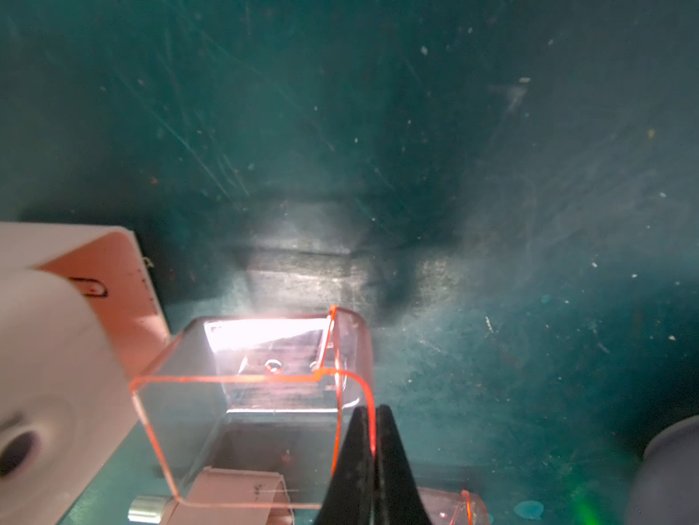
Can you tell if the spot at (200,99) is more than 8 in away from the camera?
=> No
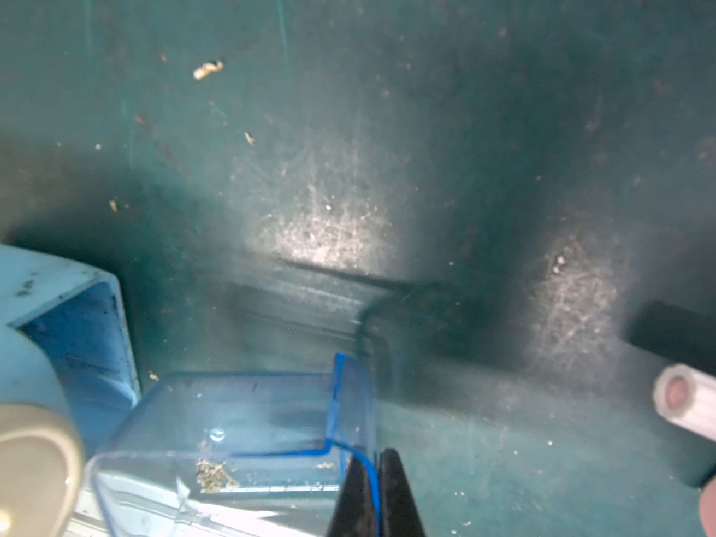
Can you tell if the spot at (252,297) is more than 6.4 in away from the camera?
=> No
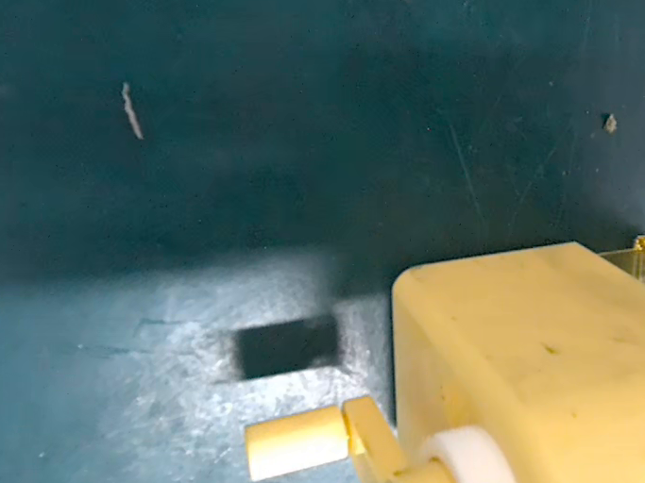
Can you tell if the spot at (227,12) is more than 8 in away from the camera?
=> No
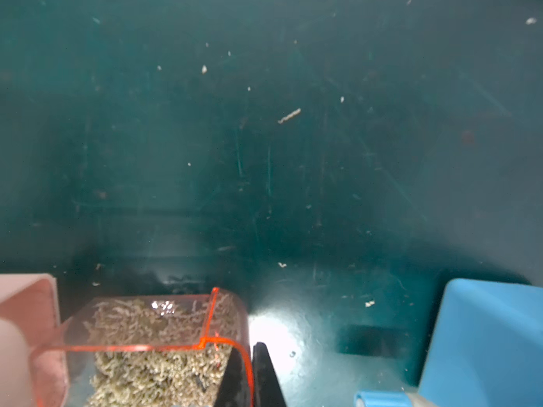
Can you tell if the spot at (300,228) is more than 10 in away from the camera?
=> No
